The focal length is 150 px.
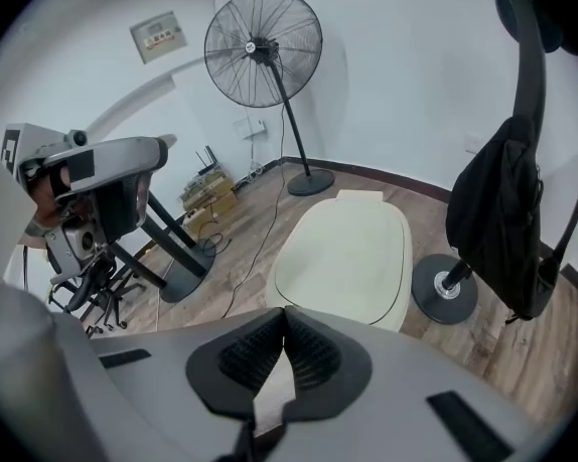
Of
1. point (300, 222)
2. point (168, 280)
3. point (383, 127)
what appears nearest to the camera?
point (300, 222)

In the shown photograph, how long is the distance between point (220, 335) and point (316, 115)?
1.494m

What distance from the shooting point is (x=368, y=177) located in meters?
1.116

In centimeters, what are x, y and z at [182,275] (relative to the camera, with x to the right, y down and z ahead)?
(-79.8, 33.6, 98.3)

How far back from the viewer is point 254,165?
184.3cm

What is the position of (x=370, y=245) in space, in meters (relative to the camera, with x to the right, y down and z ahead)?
(0.138, 0.024, 0.245)

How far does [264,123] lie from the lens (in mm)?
1617

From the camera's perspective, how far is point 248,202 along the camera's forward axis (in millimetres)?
1469

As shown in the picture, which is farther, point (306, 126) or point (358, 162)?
point (306, 126)

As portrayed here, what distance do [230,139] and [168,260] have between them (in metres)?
1.479

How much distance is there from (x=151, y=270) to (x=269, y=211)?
1376mm

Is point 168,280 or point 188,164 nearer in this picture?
point 168,280

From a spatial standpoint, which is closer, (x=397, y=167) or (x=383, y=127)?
(x=383, y=127)

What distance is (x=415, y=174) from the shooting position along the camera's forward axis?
0.798m

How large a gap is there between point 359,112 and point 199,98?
161.2 centimetres

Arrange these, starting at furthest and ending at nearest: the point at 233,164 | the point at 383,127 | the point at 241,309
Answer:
1. the point at 233,164
2. the point at 383,127
3. the point at 241,309

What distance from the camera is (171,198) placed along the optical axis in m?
1.500

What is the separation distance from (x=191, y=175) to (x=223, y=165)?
38.8cm

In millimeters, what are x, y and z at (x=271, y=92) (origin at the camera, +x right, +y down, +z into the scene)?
(-111, -952, 828)

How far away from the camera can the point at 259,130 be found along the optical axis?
1.600 meters

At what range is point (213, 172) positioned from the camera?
145.7 centimetres

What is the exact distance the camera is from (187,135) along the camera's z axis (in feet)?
4.344

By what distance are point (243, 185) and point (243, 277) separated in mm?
1364
